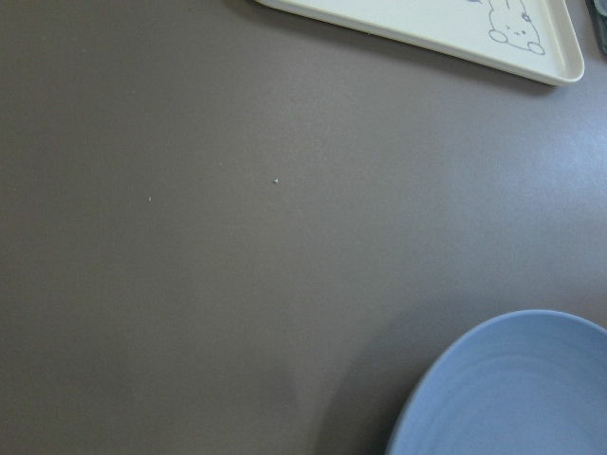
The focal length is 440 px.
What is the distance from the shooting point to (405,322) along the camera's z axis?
247 mm

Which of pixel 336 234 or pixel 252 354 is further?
pixel 336 234

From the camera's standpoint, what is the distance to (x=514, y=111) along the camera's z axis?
0.34 meters

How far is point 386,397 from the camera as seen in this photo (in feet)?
0.75

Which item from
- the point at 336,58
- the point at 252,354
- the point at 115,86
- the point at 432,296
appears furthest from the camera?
the point at 336,58

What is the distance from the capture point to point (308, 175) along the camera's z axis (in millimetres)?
255

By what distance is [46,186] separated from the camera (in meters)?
0.20

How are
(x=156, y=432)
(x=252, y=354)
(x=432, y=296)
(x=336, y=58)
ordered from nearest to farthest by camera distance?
1. (x=156, y=432)
2. (x=252, y=354)
3. (x=432, y=296)
4. (x=336, y=58)

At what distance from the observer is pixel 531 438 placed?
247mm

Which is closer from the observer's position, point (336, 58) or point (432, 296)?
point (432, 296)

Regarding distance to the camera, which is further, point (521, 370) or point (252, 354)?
point (521, 370)

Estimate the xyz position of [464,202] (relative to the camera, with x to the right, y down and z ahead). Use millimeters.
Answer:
(107, -18, 294)

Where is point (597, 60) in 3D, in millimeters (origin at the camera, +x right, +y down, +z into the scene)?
(279, -162, 418)

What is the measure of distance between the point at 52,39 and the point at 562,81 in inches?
14.81

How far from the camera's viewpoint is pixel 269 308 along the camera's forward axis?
0.22 metres

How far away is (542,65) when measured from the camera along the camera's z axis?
377 millimetres

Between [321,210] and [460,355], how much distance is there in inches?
4.22

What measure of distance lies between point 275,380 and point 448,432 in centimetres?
9.5

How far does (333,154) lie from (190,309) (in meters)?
0.12

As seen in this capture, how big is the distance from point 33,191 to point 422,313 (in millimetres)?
208

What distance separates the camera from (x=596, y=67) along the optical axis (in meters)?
0.41

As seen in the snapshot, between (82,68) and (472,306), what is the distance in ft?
0.84

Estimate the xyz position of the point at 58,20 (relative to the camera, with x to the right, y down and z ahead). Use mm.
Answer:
(-130, -111, 232)
